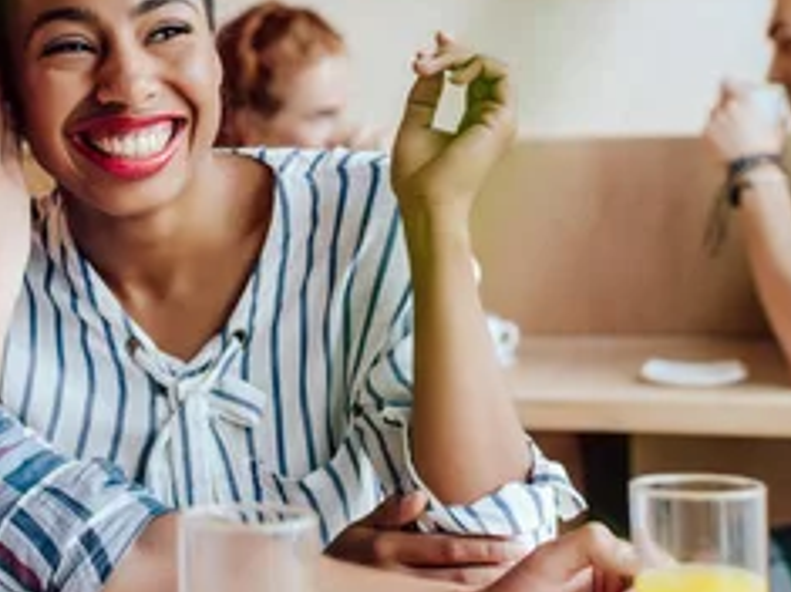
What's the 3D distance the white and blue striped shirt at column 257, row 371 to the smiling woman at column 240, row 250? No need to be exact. 0.1 metres
